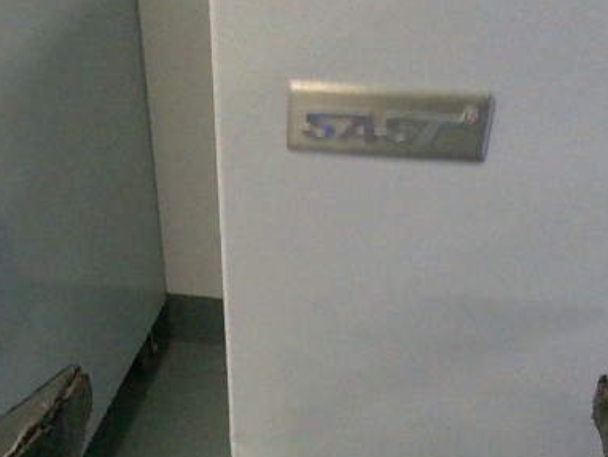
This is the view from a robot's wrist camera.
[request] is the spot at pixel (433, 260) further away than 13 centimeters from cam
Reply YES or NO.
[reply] YES.
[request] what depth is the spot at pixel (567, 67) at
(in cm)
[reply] ~21.2 centimeters.
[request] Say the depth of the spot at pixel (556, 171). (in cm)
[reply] ~22.9 centimeters.
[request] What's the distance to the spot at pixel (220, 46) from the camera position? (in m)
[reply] ~0.221 meters.
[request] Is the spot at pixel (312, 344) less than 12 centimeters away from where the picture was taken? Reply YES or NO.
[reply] NO.
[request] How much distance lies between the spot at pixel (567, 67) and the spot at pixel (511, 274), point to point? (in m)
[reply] ~0.081 meters.
